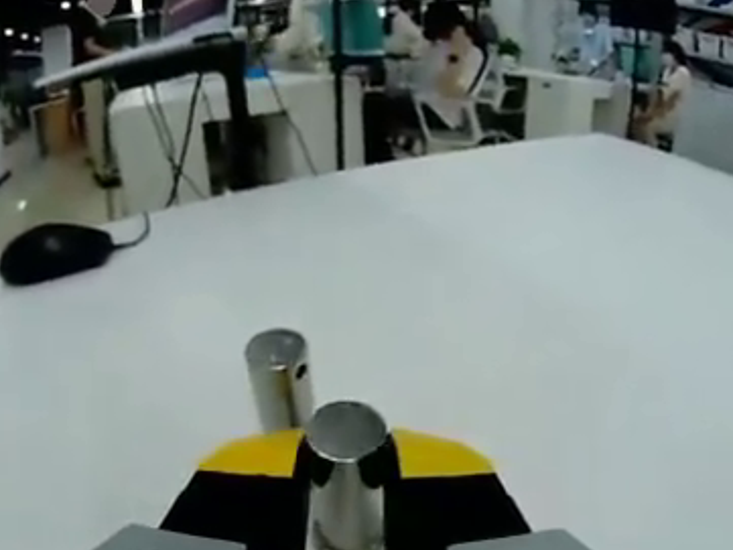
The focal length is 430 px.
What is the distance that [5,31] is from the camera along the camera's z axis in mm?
3045

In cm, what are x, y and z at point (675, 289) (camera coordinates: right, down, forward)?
(23.1, 1.5, 26.2)

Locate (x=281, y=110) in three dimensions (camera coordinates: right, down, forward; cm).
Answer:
(-37.0, -72.3, 177.3)

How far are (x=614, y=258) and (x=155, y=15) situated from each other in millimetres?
5468

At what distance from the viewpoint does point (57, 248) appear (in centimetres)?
27.9

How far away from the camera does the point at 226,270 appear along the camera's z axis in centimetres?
29.6

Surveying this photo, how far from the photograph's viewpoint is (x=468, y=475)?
0.276ft

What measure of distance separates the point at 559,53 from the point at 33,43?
6604mm

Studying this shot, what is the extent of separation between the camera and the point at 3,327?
0.220m

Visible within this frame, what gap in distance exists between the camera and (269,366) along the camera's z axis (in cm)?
12.1

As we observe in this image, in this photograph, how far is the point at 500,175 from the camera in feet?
1.616

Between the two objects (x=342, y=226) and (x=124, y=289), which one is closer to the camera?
(x=124, y=289)

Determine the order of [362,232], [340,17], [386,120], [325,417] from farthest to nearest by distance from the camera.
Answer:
1. [386,120]
2. [340,17]
3. [362,232]
4. [325,417]

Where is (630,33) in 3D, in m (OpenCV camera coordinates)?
(2.521, -2.166, 2.991)

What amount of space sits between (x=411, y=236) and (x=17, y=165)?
549.2 centimetres

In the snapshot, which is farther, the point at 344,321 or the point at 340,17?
the point at 340,17

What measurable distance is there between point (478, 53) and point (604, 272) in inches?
74.55

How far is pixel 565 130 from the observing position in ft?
9.029

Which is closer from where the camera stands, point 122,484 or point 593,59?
point 122,484

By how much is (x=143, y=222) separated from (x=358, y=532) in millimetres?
360

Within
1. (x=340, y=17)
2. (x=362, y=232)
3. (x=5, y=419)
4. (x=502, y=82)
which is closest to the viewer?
(x=5, y=419)

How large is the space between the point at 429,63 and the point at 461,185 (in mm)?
1720

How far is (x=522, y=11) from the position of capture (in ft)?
15.154
